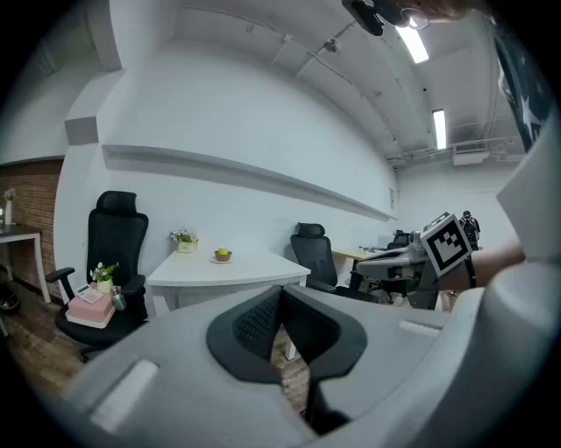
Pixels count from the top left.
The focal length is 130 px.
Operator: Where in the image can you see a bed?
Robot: not in this picture
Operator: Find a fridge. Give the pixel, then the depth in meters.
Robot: not found
Operator: Point to a white table, then give the depth in meters.
Robot: (237, 267), 0.693 metres
